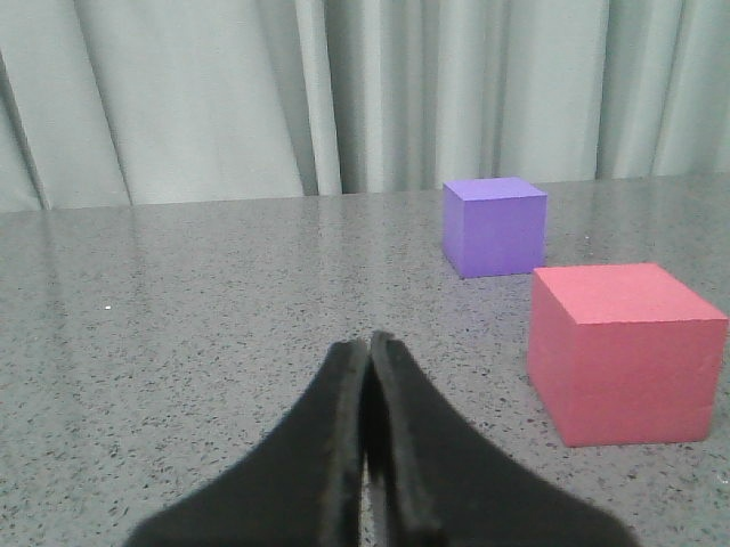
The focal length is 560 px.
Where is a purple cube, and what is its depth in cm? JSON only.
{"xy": [493, 225], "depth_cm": 40.0}
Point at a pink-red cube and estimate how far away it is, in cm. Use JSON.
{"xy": [622, 353], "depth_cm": 22.4}
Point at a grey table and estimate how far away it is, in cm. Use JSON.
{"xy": [205, 295], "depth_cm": 40.2}
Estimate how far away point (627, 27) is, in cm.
63.8
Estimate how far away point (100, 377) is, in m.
0.306
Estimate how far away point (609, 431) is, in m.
0.237
